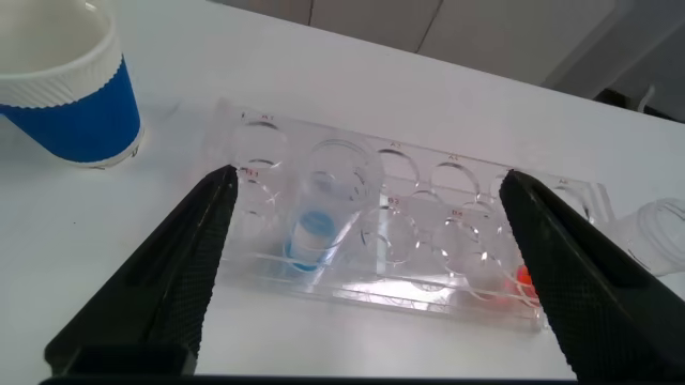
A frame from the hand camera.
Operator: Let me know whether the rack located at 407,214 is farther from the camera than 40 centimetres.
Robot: No
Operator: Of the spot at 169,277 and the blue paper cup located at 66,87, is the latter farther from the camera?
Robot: Yes
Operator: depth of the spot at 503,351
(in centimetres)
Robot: Its depth is about 22.8 centimetres.
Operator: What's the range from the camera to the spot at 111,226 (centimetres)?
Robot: The spot at 111,226 sits about 21.6 centimetres away.
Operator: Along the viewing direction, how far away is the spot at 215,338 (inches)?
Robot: Looks like 7.8 inches.
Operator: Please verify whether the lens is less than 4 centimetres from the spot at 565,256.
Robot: No
